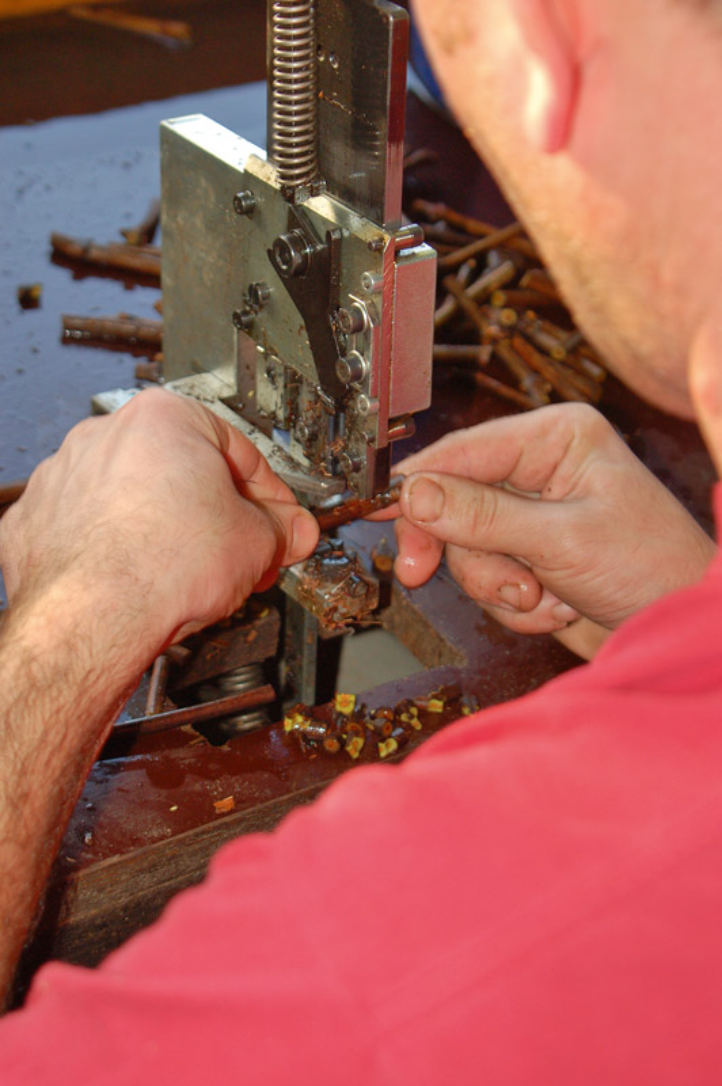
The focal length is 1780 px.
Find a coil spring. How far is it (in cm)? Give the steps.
Pixel: (238, 687)
Edges: (240, 668), (246, 731)
Apparent size = sqrt((246 - 240)**2 + (731 - 668)**2) = 63 px
Physical size ~ 3.0 cm
Distance from the camera = focal length * physical size / apparent size = 1780 * 3.0 / 63 = 84.8 cm
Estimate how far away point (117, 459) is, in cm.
69.2
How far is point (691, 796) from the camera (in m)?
0.466
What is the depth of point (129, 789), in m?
0.733
